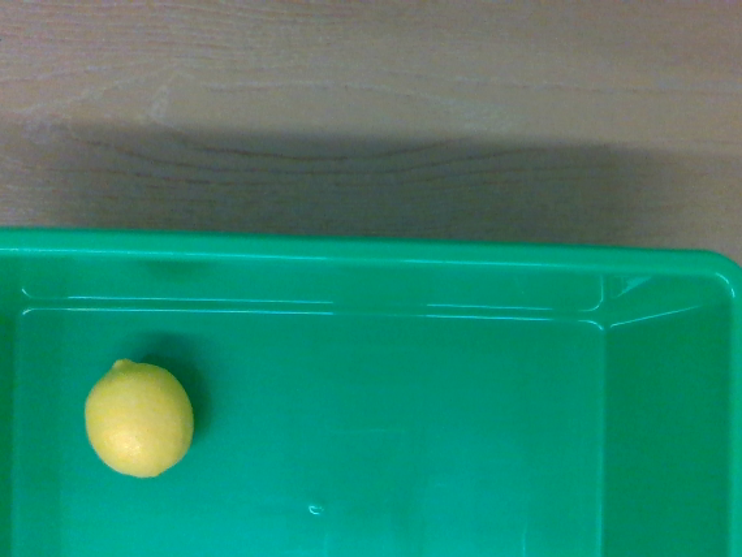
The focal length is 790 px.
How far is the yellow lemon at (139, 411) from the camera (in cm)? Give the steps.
Physical span ≈ 6.1 cm
Edge pixels: (139, 363), (139, 478)
Apparent span = 478 - 363 = 115 px
Depth = focal length × physical span / apparent span = 790 × 6.1 / 115 = 41.9 cm
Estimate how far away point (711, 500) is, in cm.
36.8
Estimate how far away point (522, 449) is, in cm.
47.6
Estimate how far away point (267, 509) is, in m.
0.47
